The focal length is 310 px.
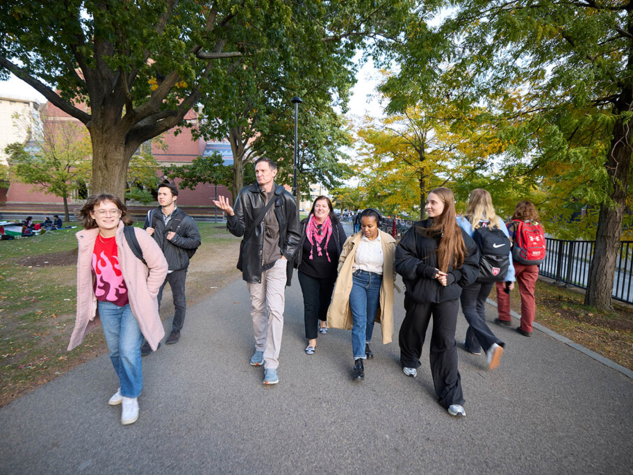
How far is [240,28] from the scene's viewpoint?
26.4 feet

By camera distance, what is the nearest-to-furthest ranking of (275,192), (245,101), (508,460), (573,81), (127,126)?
(508,460)
(275,192)
(573,81)
(127,126)
(245,101)

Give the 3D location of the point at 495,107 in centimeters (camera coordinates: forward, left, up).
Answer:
(680, -383, 279)

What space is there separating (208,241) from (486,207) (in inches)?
588

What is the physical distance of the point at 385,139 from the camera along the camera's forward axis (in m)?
12.7

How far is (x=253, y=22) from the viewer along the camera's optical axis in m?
7.56

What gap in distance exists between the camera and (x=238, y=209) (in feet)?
10.7

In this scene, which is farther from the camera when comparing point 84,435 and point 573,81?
point 573,81

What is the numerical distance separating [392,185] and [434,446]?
11629mm

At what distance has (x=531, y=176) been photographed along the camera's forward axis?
6.48 m

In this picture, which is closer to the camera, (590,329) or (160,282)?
(160,282)

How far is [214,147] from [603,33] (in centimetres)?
3549

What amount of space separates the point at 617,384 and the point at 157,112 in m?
11.1

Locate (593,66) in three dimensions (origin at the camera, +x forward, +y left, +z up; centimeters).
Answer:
(490, -427, 263)

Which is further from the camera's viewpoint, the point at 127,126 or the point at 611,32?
the point at 127,126

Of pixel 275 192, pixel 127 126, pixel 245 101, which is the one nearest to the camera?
pixel 275 192

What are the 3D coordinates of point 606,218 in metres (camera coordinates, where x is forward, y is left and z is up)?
(6.09, -5.55, 0.37)

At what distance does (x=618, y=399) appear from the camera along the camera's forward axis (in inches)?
122

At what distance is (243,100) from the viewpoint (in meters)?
9.98

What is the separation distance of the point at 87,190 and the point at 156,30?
77.1ft

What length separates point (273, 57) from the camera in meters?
8.13

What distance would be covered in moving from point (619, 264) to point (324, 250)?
21.7 feet

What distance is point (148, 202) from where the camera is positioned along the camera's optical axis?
28.8 meters
